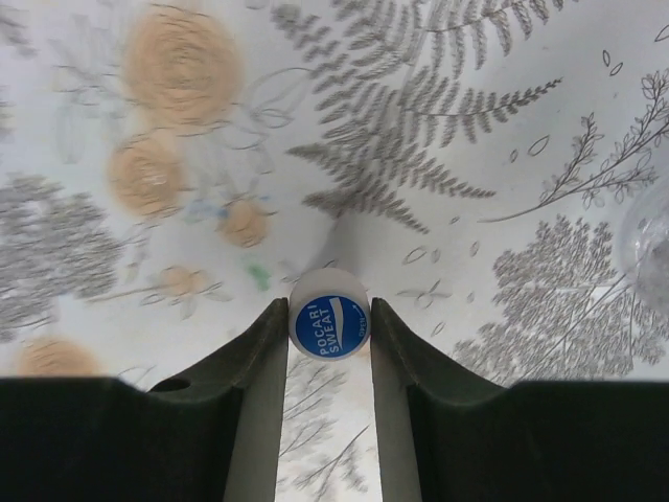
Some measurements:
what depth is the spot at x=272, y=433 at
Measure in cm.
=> approximately 11 cm
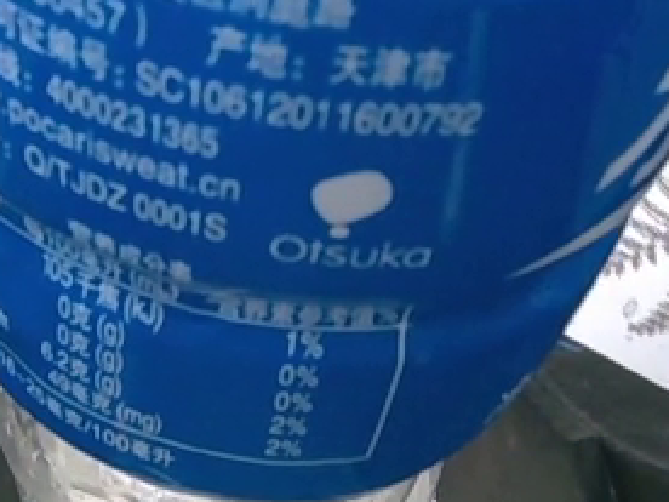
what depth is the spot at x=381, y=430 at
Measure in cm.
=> approximately 8 cm
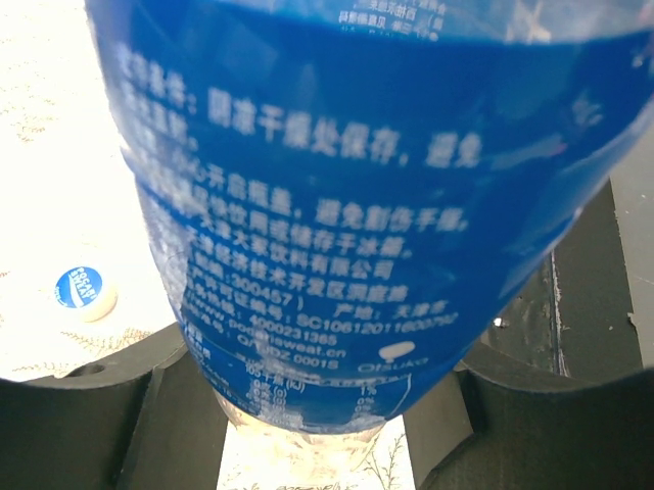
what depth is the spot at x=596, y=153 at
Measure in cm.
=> approximately 5 cm
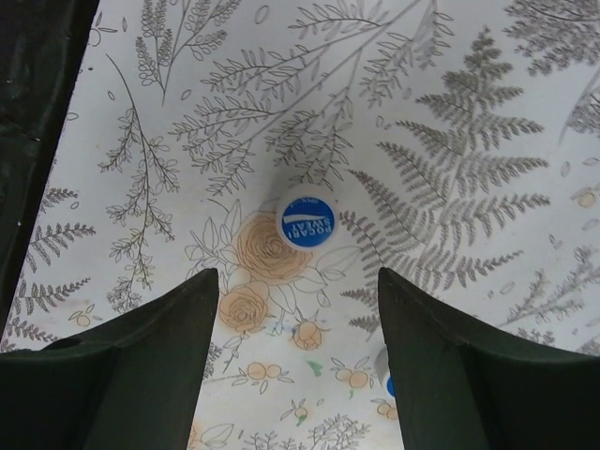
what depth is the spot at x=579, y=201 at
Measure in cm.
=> approximately 18 cm
